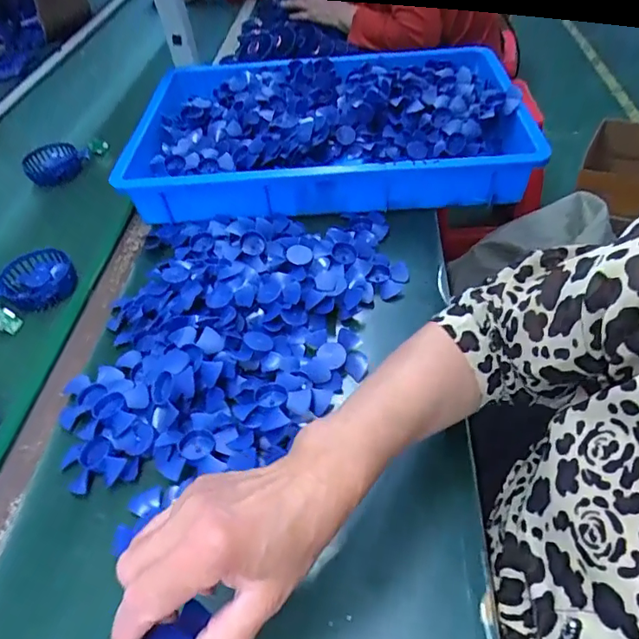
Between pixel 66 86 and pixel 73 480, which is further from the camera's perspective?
pixel 66 86

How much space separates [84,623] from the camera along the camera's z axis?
1.246 ft

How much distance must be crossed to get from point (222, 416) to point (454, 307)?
23.5 cm

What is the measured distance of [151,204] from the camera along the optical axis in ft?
2.180

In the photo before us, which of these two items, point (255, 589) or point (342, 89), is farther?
point (342, 89)

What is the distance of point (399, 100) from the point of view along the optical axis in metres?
0.754

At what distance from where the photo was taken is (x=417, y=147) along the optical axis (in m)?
0.744

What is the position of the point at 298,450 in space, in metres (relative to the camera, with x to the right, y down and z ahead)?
(-0.013, 0.079, 0.300)

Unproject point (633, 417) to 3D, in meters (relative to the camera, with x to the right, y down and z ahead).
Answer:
(0.165, 0.052, 0.262)

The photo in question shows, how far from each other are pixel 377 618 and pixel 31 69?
50.28 inches

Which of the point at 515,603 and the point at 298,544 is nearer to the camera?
the point at 298,544

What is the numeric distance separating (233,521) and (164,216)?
0.523 m

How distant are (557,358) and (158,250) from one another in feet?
1.656

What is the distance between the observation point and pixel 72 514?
436 mm

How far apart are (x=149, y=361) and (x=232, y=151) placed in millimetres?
363

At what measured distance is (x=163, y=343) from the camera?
0.524 metres

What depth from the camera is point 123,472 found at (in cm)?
45.2

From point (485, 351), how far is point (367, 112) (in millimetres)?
522

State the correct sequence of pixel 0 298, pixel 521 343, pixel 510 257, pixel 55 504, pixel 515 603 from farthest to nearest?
pixel 510 257 > pixel 0 298 > pixel 55 504 > pixel 515 603 > pixel 521 343

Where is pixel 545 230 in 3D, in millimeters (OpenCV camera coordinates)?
(496, -194, 1088)

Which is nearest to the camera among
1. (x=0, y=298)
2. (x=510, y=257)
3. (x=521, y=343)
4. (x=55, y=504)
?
(x=521, y=343)

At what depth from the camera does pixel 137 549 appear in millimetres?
266

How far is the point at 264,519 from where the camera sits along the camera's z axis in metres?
0.256
